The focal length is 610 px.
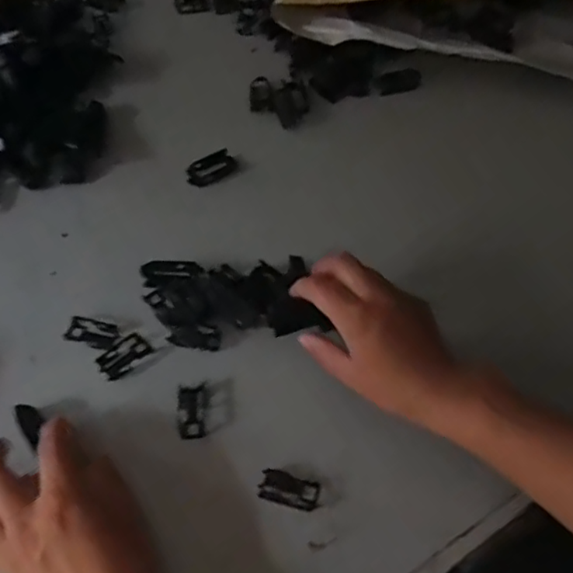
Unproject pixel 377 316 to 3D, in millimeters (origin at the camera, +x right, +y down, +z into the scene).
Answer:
(60, 20, 404)

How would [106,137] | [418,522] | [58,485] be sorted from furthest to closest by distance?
[106,137]
[418,522]
[58,485]

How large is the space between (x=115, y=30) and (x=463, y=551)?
63.3 centimetres

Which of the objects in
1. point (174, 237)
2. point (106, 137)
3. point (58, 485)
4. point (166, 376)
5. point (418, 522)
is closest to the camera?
point (58, 485)

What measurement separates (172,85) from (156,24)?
0.398ft

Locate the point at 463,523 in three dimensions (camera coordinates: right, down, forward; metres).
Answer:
(0.115, 0.155, 0.400)

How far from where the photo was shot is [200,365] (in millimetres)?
466

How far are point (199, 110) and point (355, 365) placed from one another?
33.8cm

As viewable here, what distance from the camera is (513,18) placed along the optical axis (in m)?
0.682

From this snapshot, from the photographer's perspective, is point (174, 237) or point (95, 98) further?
point (95, 98)

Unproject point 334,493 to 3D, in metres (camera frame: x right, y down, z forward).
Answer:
(0.033, 0.141, 0.417)

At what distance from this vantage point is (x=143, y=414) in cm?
44.0

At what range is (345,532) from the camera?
406 millimetres

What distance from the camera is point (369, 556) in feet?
1.305

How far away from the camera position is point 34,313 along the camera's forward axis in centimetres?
49.0

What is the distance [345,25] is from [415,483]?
50.2cm

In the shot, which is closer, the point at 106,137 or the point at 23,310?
the point at 23,310

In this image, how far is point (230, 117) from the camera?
2.032 feet

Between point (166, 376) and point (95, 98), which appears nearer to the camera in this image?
point (166, 376)

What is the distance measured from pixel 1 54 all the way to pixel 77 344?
325 mm

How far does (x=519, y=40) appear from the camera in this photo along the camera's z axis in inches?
27.50

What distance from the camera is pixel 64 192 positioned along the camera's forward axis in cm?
55.8

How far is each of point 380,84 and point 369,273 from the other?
32.5 centimetres
